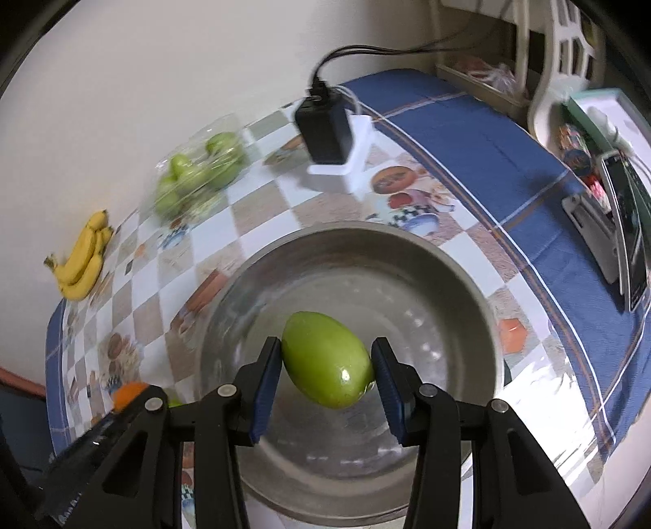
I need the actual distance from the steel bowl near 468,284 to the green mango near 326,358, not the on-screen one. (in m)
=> 0.119
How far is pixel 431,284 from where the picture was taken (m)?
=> 0.182
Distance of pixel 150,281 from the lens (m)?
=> 0.288
